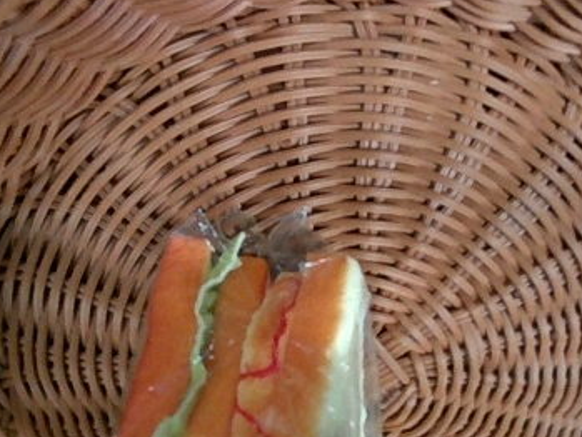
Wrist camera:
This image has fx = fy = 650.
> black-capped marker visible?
no
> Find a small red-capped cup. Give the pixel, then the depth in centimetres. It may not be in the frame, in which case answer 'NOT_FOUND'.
NOT_FOUND
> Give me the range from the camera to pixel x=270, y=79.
roughly 16.6 centimetres
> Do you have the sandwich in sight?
yes
